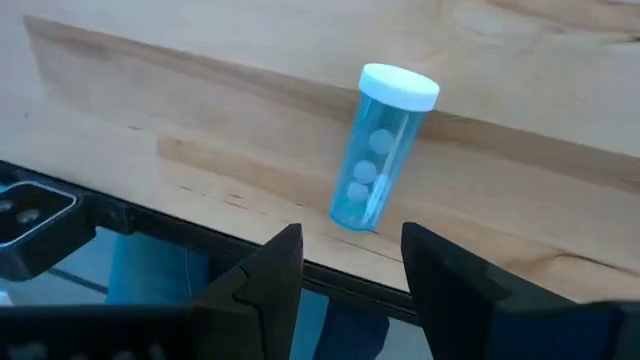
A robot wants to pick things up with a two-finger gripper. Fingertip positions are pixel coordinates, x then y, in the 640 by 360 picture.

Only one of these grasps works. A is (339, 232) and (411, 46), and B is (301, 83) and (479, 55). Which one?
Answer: A

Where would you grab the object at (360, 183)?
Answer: [[354, 238], [402, 42]]

